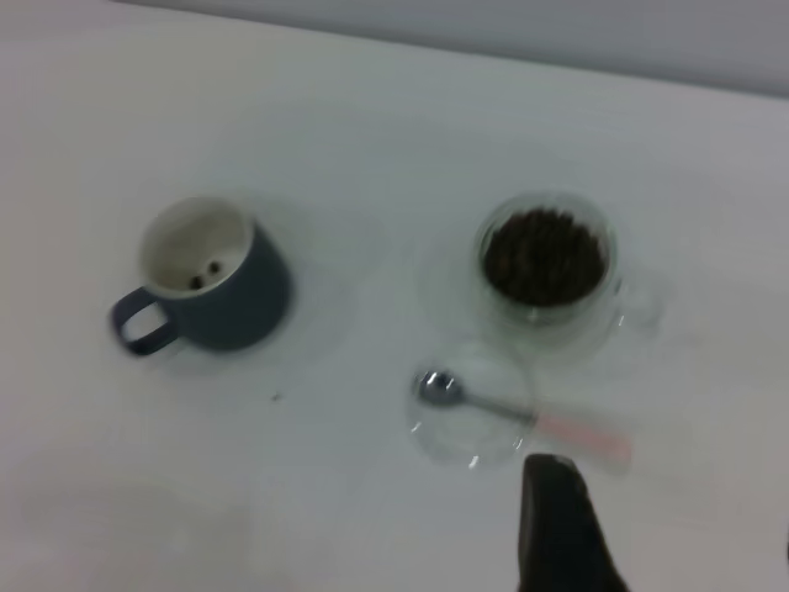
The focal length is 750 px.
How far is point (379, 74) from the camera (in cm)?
65.2
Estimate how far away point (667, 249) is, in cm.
53.6
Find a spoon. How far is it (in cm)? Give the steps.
Position in the image: (439, 387)
Edge pixels: (416, 381), (630, 447)
Apparent size = sqrt((630 - 416)^2 + (447 - 381)^2) = 224 px
Real size ≈ 14.5 cm
Depth = focal length * real size / apparent size = 750 * 14.5 / 224 = 48.5 cm
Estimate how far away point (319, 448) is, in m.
0.508
